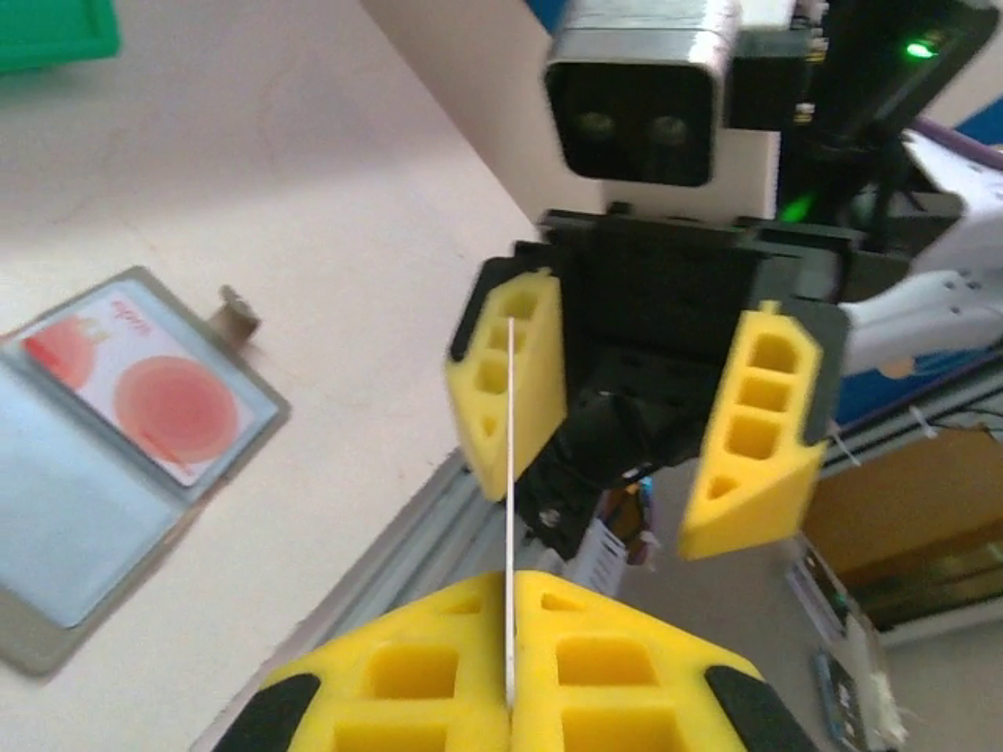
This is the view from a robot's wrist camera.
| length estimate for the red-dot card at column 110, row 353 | 87mm. |
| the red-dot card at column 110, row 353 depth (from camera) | 263mm. |
